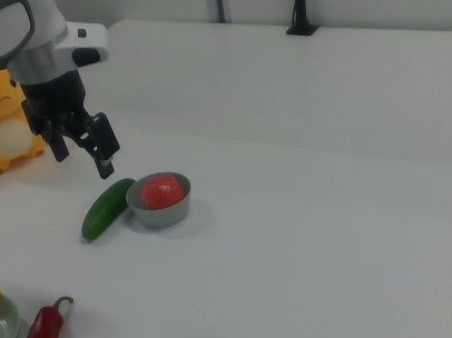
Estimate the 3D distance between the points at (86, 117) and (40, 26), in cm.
13.9
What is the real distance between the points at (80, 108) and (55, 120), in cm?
5.2
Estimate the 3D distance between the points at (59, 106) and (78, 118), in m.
0.032
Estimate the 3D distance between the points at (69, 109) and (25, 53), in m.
0.098
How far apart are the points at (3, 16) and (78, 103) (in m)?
0.182
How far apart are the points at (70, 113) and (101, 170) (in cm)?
9.3
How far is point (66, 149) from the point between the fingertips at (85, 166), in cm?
4.5
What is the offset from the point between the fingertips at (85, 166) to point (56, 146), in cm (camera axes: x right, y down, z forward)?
-4.2, -2.9, 0.4
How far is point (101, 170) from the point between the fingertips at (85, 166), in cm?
5.3
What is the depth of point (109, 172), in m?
0.926
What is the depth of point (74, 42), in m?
0.814
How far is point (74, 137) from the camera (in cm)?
89.4
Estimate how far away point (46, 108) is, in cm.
85.6
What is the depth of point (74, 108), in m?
0.868
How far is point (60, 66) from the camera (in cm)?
81.9
